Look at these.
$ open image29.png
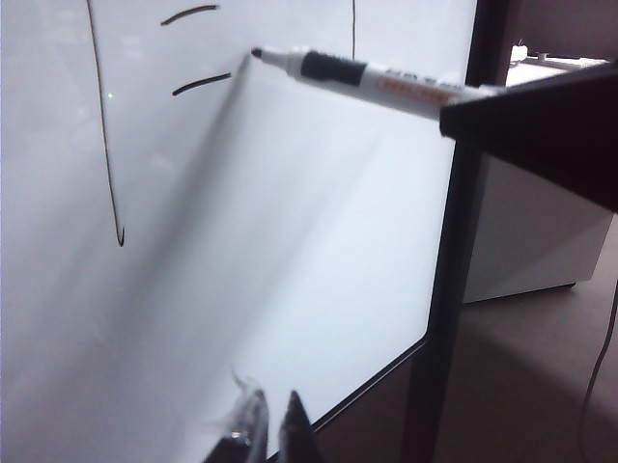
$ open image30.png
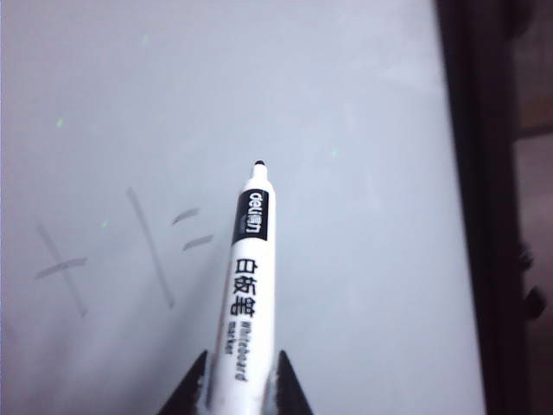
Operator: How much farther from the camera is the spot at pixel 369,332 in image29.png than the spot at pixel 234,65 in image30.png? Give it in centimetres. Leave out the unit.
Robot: 10.9
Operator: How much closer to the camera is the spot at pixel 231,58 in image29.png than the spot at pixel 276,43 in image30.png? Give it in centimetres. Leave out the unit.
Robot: 7.2
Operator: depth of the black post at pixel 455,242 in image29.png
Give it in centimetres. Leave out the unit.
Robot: 41.7
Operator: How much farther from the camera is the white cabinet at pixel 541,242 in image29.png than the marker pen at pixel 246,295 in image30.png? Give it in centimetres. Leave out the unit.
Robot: 133.9
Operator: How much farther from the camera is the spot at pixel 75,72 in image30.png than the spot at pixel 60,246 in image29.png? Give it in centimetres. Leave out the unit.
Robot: 11.5
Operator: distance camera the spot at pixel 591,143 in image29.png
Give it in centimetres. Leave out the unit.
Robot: 13.5
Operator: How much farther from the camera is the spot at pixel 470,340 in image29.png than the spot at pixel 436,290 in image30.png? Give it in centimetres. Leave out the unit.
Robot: 103.0
